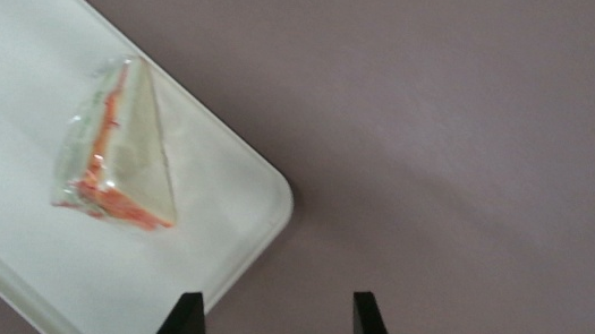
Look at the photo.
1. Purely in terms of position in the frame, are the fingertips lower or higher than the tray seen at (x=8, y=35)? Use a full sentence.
In the frame, the fingertips appear lower than the tray seen at (x=8, y=35).
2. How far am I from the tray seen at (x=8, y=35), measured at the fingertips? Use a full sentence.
The distance from the fingertips to the tray seen at (x=8, y=35) is 16 inches.
